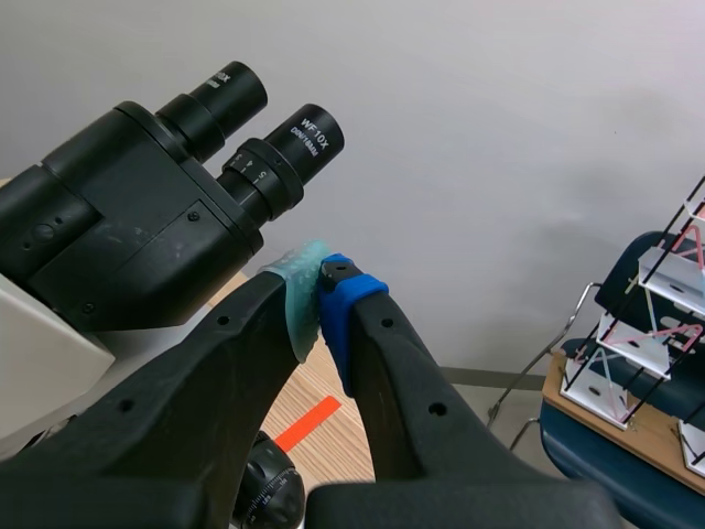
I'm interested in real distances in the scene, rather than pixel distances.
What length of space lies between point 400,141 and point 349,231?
0.279 metres

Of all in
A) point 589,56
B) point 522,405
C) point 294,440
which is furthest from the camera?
point 522,405

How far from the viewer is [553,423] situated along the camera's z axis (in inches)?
37.97

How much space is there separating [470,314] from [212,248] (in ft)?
4.211

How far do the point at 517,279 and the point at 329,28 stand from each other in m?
0.857

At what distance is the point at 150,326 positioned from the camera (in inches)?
6.11

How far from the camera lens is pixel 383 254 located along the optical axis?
121.5 centimetres

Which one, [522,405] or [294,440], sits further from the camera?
[522,405]

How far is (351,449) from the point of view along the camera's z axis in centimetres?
46.7

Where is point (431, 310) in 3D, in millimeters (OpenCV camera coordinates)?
(223, 150, 1346)

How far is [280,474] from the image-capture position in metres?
0.286

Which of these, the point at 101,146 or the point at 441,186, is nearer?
the point at 101,146

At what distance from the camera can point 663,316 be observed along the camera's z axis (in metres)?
0.996

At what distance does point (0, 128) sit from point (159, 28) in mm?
458

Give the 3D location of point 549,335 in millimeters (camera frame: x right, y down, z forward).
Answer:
(631, 245, 1429)

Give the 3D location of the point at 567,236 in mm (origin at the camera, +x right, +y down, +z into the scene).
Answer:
(585, -72, 1205)

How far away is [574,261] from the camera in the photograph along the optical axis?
4.121ft

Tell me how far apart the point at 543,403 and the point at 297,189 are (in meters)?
1.013

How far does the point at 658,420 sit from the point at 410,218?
771 mm

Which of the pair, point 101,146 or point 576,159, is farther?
point 576,159

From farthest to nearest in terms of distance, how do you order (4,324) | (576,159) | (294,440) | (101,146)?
(576,159) → (294,440) → (101,146) → (4,324)

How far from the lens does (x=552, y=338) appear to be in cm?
144.0

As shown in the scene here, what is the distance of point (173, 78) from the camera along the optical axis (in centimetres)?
92.2
